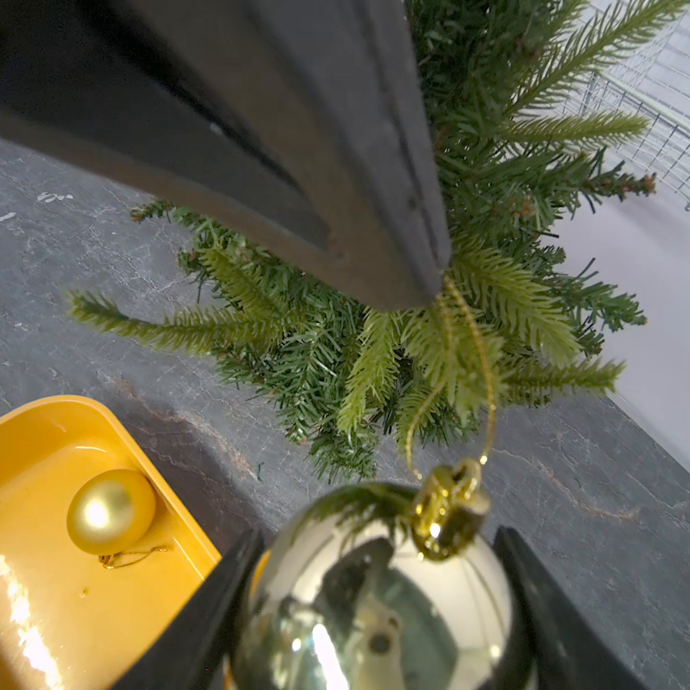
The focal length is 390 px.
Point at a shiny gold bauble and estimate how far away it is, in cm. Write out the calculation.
Position in the image: (111, 513)
Edges: (91, 479), (131, 545)
Apparent size = √((131 − 91)² + (545 − 479)²) = 77 px
Physical size ≈ 5.6 cm
Distance from the camera = focal length × physical size / apparent size = 390 × 5.6 / 77 = 28.4 cm
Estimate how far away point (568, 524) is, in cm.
41.0
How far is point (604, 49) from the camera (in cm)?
17.6
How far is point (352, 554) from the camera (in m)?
0.069
